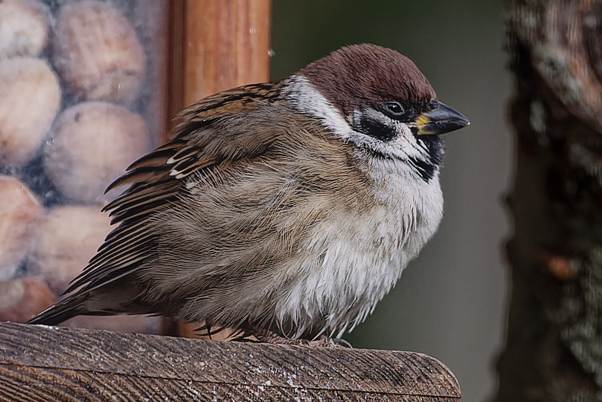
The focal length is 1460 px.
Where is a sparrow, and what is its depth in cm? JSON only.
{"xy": [279, 204], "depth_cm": 30.4}
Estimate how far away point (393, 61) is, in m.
0.33
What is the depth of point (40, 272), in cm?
31.2
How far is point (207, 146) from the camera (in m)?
0.32
